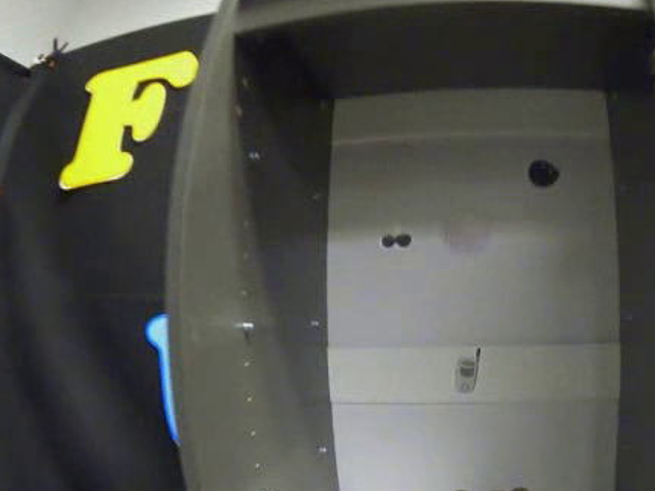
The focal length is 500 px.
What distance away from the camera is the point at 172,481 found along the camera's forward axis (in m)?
0.66

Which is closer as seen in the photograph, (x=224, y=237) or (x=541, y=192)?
(x=224, y=237)

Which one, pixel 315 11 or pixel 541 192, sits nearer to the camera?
pixel 315 11

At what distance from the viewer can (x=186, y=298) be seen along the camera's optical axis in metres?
0.31

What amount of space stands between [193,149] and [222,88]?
68mm

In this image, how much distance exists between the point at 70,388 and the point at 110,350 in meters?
0.10

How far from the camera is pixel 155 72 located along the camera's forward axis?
818 mm

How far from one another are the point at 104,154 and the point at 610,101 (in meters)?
0.76

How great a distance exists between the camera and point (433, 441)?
504 millimetres

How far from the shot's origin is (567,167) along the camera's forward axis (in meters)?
0.51

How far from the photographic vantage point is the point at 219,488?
0.997 feet

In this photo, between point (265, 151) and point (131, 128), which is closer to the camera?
point (265, 151)

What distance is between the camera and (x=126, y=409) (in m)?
0.70

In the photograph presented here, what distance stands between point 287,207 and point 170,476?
0.51 meters

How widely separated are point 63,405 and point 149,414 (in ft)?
0.55

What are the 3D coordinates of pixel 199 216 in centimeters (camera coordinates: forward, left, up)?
(33.2, 8.7, 2.5)

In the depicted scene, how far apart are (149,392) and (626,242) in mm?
679

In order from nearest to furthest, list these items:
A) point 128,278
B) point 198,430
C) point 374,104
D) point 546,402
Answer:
point 198,430, point 546,402, point 374,104, point 128,278

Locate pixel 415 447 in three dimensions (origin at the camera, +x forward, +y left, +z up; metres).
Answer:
(0.509, -0.091, -0.258)

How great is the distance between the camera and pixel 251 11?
0.37 m

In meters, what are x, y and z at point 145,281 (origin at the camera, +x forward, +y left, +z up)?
(0.733, 0.283, -0.048)

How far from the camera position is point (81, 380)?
2.337ft

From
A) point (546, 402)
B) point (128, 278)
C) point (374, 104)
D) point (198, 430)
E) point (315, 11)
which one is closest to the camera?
point (198, 430)
